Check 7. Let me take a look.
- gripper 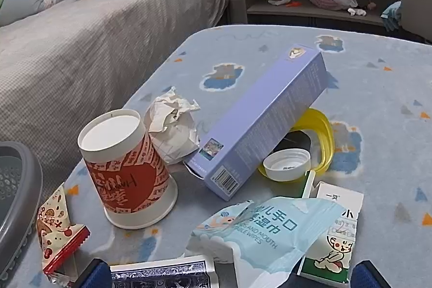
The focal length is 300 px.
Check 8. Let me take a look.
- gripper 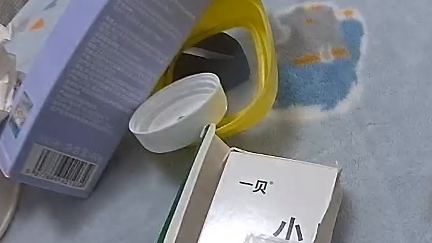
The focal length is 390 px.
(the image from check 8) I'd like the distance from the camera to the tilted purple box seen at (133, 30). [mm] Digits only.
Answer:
136
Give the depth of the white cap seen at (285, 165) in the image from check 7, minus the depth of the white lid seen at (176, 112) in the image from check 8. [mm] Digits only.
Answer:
99
